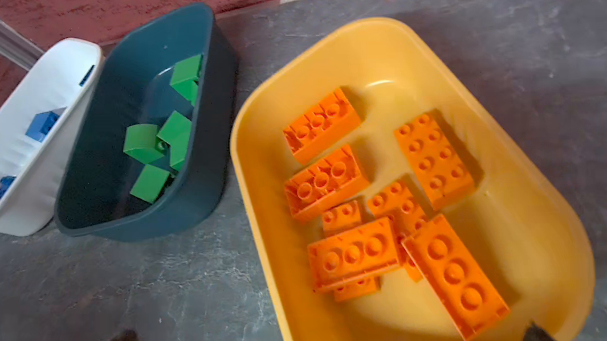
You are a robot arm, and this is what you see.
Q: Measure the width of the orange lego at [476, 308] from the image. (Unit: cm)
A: 3.1 cm.
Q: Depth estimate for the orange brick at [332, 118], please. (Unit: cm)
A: 33.0 cm.
